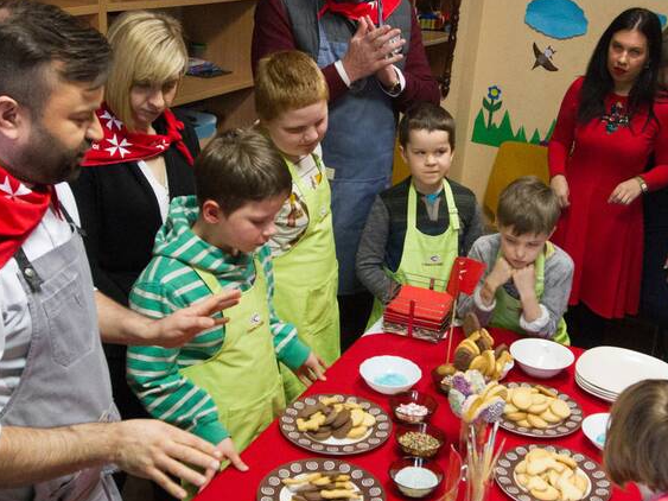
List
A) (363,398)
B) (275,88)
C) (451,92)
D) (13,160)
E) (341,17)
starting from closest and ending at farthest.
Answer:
(13,160)
(363,398)
(275,88)
(341,17)
(451,92)

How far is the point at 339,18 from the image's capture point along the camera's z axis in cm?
298

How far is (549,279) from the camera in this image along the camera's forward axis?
2.46 metres

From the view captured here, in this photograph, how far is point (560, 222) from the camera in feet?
11.2

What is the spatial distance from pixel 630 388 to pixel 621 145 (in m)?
1.91

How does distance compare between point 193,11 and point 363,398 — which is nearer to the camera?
point 363,398

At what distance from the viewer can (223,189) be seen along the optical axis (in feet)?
6.18

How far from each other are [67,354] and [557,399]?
120cm

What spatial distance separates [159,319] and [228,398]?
1.02 ft

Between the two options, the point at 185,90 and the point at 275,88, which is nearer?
the point at 275,88

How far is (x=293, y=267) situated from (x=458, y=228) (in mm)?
610

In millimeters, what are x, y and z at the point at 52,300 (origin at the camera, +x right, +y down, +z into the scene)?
(-515, 93, 1479)

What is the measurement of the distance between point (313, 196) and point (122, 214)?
62 centimetres

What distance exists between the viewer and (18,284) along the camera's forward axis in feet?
4.64

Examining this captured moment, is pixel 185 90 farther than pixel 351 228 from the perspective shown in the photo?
Yes

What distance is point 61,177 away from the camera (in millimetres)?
1489

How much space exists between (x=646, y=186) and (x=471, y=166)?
222 cm

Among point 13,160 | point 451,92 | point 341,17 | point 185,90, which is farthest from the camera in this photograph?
point 451,92

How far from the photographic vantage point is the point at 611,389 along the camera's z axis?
2.10 m

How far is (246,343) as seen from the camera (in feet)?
6.63

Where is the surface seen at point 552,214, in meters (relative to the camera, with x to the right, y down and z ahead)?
(0.63, -0.10, 2.34)

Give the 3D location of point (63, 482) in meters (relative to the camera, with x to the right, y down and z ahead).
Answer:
(-0.54, 0.46, 1.59)

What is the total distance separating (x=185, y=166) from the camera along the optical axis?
7.76 feet
